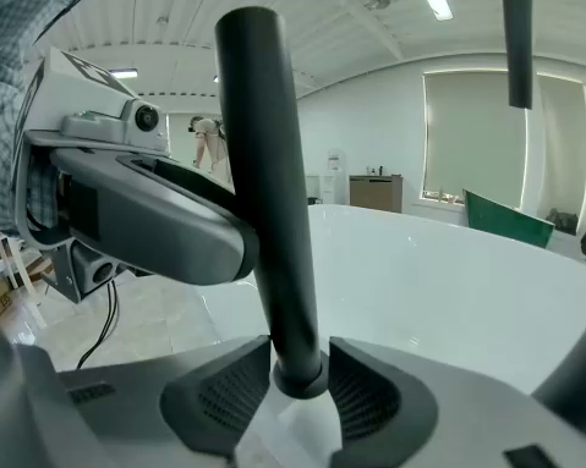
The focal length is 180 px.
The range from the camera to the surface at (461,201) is 2.20 m.
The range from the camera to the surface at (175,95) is 3.25 m.
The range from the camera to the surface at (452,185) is 2.26 m.
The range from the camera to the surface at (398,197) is 2.70 m.
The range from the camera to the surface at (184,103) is 3.48 m.
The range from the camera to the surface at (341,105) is 3.33 m.
